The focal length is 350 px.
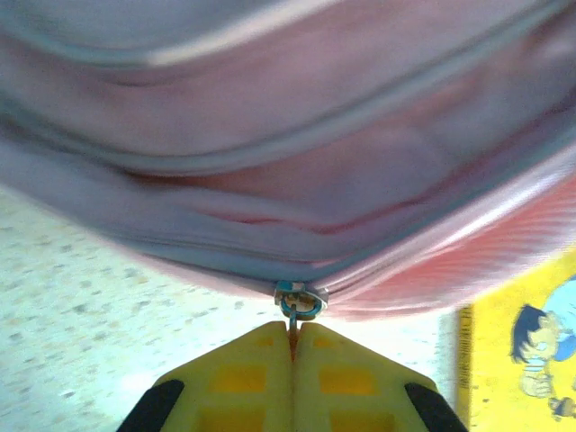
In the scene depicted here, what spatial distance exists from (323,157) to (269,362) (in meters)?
0.085

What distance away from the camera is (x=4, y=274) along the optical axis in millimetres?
153

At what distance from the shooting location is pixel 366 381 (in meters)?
0.068

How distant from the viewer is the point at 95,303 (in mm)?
162

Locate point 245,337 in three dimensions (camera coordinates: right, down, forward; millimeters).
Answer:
(-10, 28, 80)

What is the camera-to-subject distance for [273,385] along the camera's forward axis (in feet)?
0.204

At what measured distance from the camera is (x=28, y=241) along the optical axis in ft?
0.507

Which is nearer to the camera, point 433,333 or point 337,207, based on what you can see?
point 337,207

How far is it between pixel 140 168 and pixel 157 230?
0.082 ft

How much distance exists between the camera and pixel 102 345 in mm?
164

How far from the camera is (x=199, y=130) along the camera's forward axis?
129 millimetres

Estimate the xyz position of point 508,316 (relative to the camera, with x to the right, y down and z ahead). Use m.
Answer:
(0.131, 0.060, 0.207)

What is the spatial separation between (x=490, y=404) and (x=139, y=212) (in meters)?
0.223

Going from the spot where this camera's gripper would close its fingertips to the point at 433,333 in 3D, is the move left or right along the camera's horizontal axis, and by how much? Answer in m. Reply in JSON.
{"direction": "right", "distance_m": 0.086}

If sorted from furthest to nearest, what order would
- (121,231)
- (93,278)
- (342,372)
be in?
(93,278), (121,231), (342,372)

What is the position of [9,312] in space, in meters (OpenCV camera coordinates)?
(-0.123, 0.043, 0.154)

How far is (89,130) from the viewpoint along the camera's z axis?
0.415 feet

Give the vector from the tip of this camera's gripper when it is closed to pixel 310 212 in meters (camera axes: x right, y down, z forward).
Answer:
(0.007, -0.035, 0.039)

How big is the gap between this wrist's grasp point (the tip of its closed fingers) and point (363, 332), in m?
0.115

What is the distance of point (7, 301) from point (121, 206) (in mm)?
82

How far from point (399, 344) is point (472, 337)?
43 millimetres

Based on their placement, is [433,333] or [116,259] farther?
[433,333]

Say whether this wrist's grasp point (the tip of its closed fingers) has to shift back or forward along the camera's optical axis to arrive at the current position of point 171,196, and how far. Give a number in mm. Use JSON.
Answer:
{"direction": "forward", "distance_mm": 36}

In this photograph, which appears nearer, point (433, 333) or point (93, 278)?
point (93, 278)

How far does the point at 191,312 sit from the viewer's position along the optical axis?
173mm

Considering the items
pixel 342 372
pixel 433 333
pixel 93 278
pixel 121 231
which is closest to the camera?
pixel 342 372

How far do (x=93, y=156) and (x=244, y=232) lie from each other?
0.063 m
